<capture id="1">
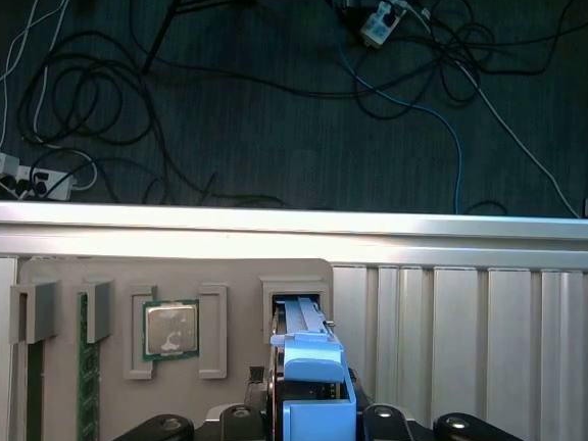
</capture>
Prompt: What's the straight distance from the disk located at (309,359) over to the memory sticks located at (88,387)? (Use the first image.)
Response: Around 18.4 centimetres.

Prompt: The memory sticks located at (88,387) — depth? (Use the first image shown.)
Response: The memory sticks located at (88,387) sits about 23.9 centimetres away.

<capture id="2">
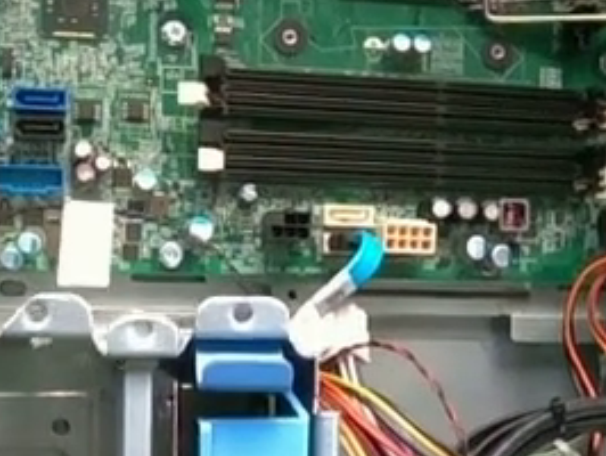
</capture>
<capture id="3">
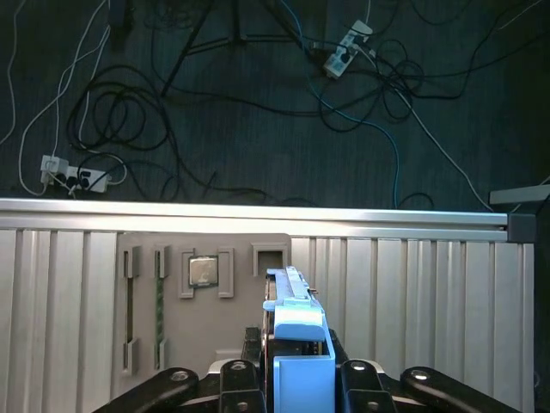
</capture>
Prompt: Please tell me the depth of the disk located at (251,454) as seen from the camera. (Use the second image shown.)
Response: Roughly 15.9 centimetres.

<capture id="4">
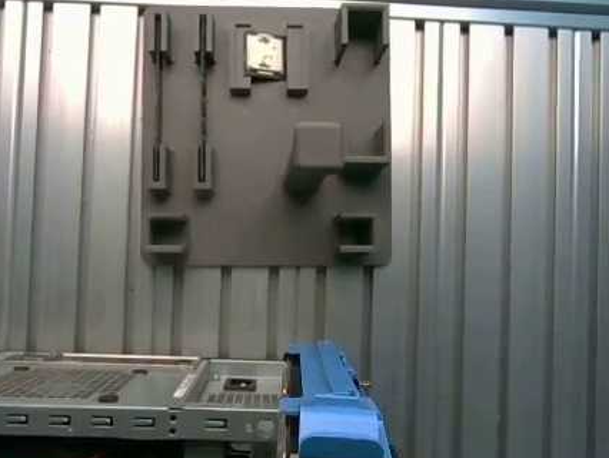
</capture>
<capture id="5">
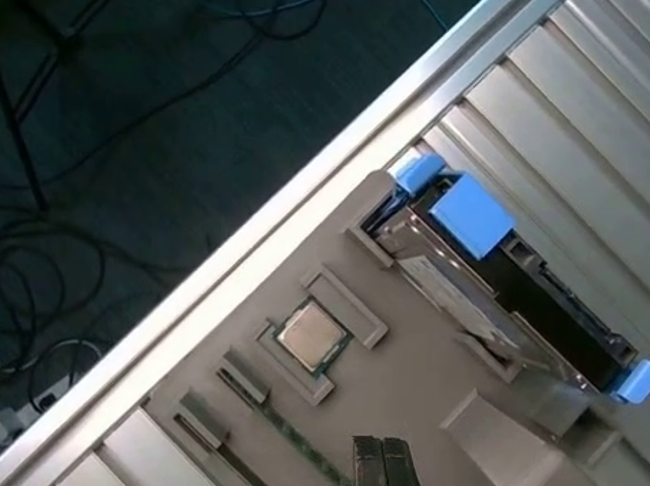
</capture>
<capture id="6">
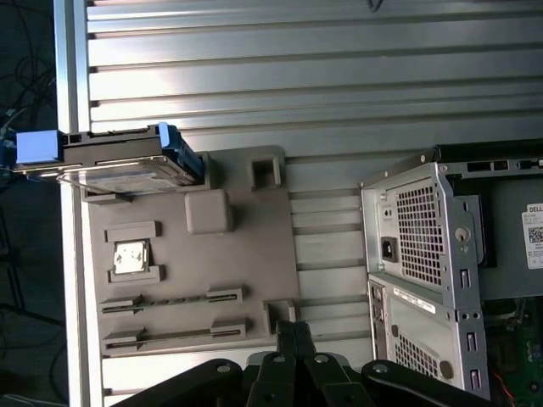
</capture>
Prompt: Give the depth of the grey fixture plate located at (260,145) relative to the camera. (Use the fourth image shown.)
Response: It's 47.1 centimetres away.

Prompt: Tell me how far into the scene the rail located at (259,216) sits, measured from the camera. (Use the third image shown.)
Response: Its depth is about 42.3 centimetres.

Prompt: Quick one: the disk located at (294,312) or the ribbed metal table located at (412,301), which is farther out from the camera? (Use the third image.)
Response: Farther: the ribbed metal table

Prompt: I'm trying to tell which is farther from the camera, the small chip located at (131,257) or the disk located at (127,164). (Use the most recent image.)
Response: The small chip, it's more distant.

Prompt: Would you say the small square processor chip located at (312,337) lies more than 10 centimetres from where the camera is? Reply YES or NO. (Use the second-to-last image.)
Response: YES.

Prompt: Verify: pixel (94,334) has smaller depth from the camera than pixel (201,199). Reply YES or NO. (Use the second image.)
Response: YES.

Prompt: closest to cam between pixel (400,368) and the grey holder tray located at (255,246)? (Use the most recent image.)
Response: The nearer one is pixel (400,368).

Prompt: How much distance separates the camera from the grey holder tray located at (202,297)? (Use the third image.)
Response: Roughly 40.6 centimetres from the viewpoint.

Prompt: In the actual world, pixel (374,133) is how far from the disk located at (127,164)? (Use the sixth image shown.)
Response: Roughly 26.9 centimetres.

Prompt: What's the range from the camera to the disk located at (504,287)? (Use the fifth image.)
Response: It's roughly 20.5 centimetres from the lens.

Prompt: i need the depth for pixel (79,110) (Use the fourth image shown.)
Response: Pixel (79,110) sits about 47.0 centimetres away.

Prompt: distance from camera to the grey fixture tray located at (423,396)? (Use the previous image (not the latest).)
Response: I'd say 34.7 centimetres.

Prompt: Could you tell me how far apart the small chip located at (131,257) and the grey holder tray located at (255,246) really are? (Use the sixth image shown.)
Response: Looks like 13.1 centimetres.

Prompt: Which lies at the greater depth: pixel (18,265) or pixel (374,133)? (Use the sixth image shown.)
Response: That would be pixel (18,265).

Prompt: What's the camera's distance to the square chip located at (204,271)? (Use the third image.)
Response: I'd estimate 40.0 centimetres.

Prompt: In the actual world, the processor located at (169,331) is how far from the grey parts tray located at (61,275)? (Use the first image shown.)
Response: Estimated: 8.1 centimetres.

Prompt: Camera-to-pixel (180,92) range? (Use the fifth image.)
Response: Roughly 119.2 centimetres from the viewpoint.

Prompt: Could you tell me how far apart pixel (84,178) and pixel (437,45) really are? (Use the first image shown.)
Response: Looks like 105.1 centimetres.

